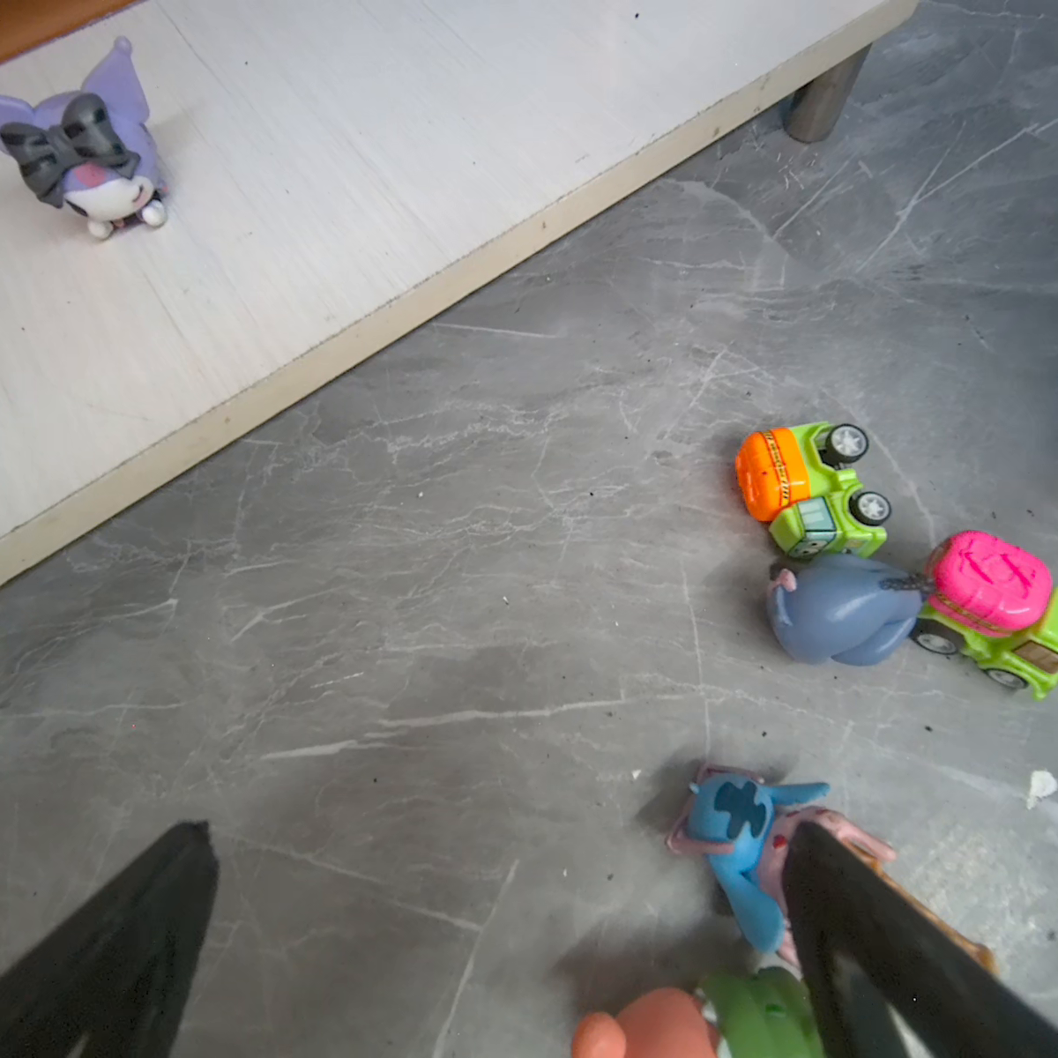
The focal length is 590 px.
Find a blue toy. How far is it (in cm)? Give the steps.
Position in the image: (845, 607)
Edge pixels: (767, 606), (919, 612)
Size in the image = sqrt((919 - 767)^2 + (612 - 606)^2) = 152 px
Actual size ≈ 4.6 cm
Distance from the camera = focal length * actual size / size in the image = 590 * 4.6 / 152 = 17.9 cm
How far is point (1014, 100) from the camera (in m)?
0.305
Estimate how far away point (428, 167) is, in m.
0.210
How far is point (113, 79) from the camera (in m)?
0.171
